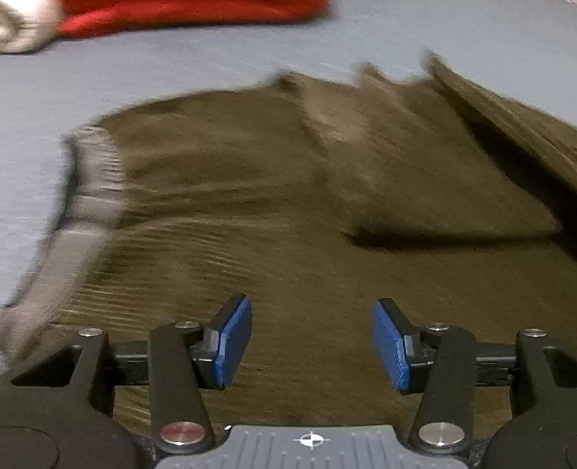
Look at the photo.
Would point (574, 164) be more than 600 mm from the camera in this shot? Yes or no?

no

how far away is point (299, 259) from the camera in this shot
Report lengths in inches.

approximately 12.3 in

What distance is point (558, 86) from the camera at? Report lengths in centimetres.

approximately 54.8 cm

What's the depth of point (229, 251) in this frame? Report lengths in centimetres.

approximately 31.7 cm

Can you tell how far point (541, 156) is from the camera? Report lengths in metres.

approximately 0.292 m

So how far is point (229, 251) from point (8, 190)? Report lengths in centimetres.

approximately 29.4 cm

